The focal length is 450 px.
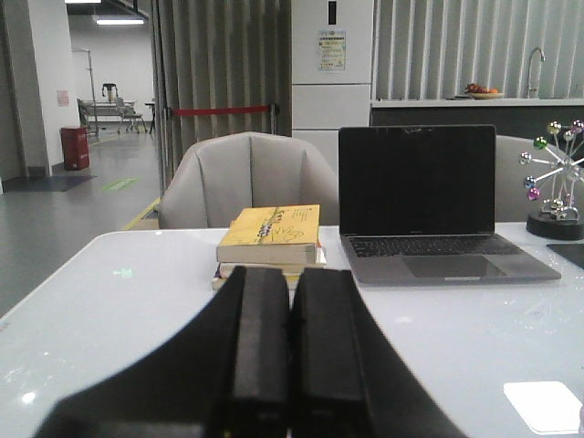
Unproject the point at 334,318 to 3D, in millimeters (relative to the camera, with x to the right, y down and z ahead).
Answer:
(9, 25, 92)

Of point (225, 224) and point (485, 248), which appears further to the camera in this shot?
point (225, 224)

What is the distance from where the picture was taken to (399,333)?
0.53 metres

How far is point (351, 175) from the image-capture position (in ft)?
2.75

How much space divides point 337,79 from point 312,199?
2159 mm

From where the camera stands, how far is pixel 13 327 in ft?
1.81

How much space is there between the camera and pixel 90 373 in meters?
0.46

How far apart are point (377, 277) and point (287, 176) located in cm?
57.4

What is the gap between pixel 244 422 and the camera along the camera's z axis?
0.228 feet

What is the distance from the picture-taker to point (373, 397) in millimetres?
70

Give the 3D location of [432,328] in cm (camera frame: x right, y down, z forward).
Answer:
(16.6, 15.6, 53.7)

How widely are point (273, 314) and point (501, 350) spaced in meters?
0.48

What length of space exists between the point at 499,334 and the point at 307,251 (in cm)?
25.9

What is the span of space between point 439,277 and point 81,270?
1.830 ft

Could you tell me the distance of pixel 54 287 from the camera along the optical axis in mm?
660

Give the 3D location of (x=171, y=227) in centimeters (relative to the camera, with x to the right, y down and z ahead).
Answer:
(-28.6, 6.8, 105.1)

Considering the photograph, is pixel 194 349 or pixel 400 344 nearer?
pixel 194 349

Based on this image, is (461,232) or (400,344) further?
(461,232)

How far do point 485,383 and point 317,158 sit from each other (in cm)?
81.2

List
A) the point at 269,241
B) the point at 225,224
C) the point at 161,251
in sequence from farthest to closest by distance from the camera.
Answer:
the point at 225,224 → the point at 161,251 → the point at 269,241

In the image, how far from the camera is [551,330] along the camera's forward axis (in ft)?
1.75

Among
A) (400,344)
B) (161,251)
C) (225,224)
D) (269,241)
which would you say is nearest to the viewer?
(400,344)

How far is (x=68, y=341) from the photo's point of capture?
52.0 cm
